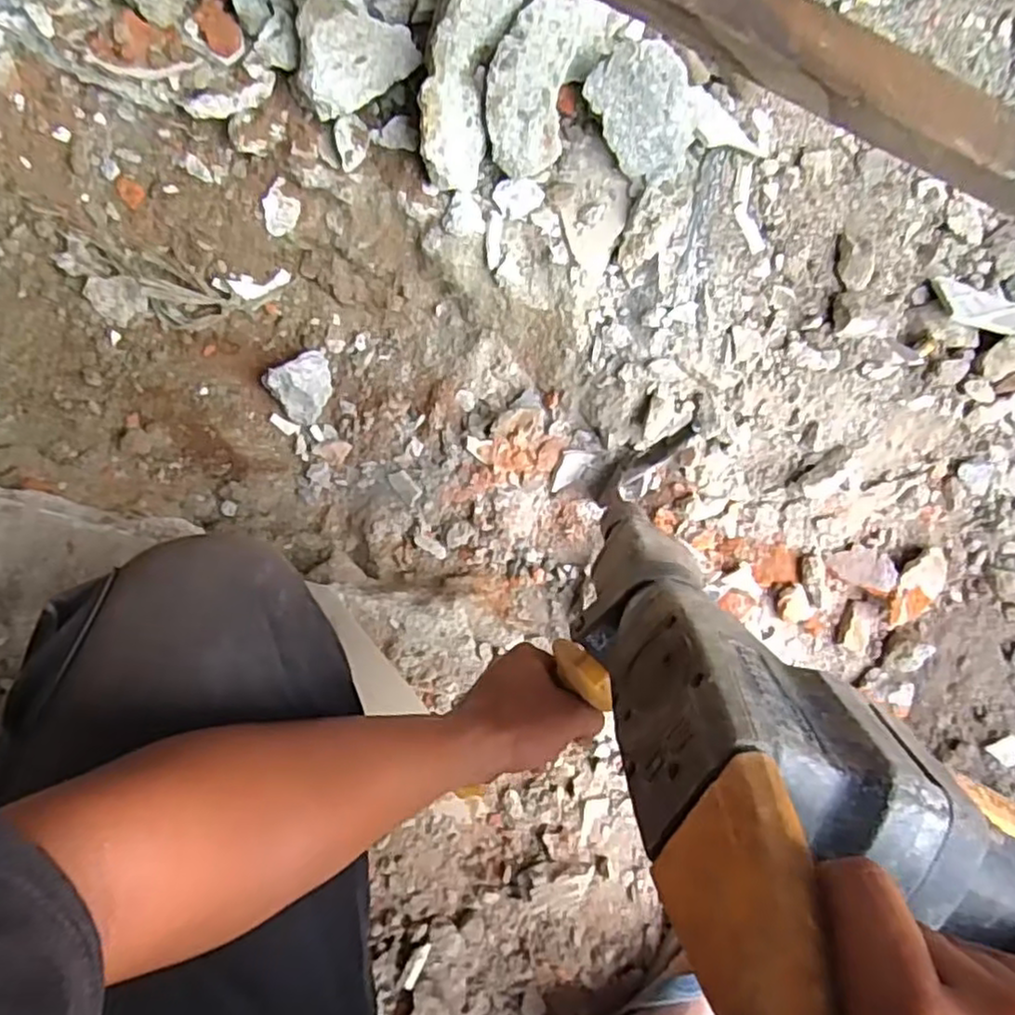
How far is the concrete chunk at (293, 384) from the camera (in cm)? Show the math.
Endpoints: (265, 388), (327, 358)
Actual size ≈ 7.4 cm
Size in the image = √((327 − 265)² + (388 − 358)²) = 69 px
Focal length ≈ 690 px
Depth = focal length × actual size / size in the image = 690 × 7.4 / 69 = 74.0 cm
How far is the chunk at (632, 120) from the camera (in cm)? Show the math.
Endpoints: (651, 39), (652, 184)
Actual size ≈ 12.8 cm
Size in the image = √((652 − 651)² + (184 − 39)²) = 145 px
Depth = focal length × actual size / size in the image = 690 × 12.8 / 145 = 60.9 cm
